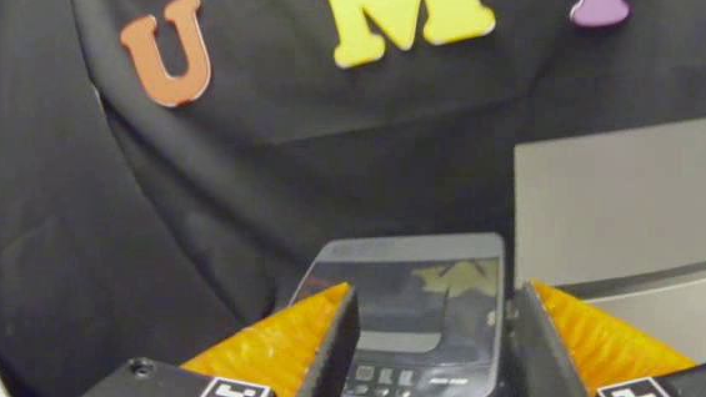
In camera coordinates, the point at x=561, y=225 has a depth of 35.7cm.
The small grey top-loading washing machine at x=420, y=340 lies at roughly 58.9cm from the camera.
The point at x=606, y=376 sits 8.2cm from the camera.
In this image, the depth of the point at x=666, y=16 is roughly 56.3cm.
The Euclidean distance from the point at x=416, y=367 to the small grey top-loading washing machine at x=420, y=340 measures 5.9cm.
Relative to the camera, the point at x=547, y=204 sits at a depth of 40.2cm.
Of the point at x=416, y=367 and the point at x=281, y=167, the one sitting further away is the point at x=281, y=167.
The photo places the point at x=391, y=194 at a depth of 101.5cm.
